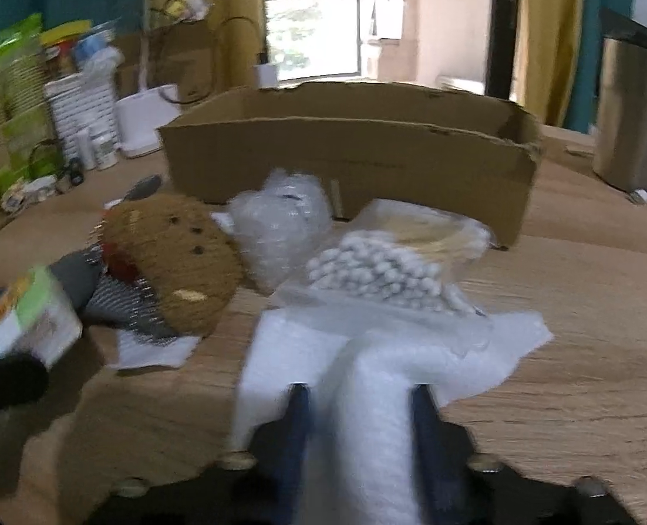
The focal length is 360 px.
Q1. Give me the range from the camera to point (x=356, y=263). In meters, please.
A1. 0.15 meters

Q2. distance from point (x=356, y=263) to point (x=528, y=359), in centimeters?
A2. 8 centimeters

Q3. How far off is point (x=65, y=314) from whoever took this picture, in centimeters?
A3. 10 centimeters

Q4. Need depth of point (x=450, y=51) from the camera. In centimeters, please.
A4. 218 centimeters

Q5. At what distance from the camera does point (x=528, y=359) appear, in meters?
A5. 0.13 meters

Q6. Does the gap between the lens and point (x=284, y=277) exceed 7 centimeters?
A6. Yes

